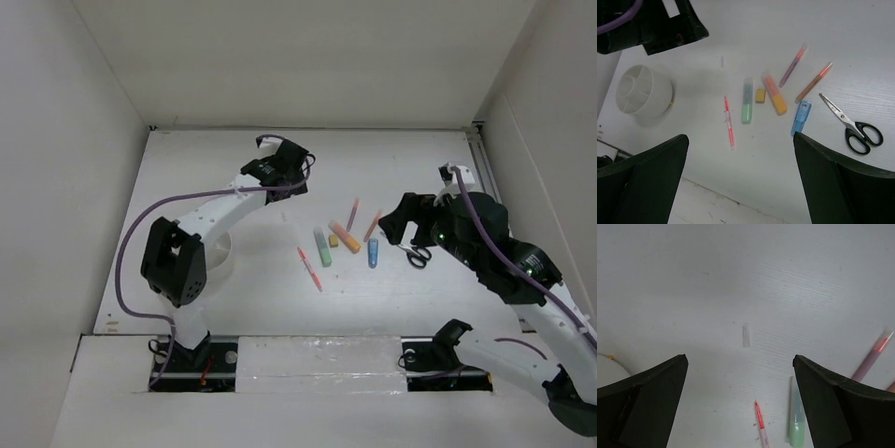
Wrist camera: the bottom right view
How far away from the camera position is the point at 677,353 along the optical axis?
27.5 centimetres

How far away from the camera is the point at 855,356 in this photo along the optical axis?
291 mm

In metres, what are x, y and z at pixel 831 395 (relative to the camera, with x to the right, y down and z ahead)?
(0.039, 0.027, 0.085)

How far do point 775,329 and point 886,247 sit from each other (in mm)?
205

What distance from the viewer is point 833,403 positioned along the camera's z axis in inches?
3.29

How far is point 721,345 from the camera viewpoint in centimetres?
27.7

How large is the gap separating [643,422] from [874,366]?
1.091ft

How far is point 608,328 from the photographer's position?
0.26m

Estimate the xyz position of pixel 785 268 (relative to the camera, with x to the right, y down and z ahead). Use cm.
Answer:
(5.5, -10.2, 26.6)

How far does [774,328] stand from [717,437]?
201 mm

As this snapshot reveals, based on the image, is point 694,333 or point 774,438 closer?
point 694,333

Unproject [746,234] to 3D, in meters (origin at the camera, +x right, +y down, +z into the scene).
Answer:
(-0.001, -0.147, 0.257)

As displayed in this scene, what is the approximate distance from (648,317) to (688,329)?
0.06 m

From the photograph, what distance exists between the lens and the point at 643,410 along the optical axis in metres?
0.09

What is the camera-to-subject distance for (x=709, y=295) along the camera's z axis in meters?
0.27

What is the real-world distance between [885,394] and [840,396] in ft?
0.05

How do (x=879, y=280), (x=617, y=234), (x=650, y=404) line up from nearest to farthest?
1. (x=650, y=404)
2. (x=617, y=234)
3. (x=879, y=280)

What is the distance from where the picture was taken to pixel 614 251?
25.0cm

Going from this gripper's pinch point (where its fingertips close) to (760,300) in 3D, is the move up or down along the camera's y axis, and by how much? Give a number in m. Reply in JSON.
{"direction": "up", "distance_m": 0.073}

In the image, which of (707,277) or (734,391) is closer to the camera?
(707,277)

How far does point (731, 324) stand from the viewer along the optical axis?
0.896ft

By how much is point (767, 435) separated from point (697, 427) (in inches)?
4.59

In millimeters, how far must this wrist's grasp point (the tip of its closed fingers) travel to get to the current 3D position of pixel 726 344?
130

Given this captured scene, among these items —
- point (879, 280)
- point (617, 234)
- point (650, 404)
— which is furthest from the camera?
point (879, 280)

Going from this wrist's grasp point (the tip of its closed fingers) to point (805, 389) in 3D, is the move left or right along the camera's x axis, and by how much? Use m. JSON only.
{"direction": "right", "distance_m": 0.045}

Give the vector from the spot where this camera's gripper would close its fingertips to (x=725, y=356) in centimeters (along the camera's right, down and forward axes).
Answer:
(-2.8, 1.1, 13.0)
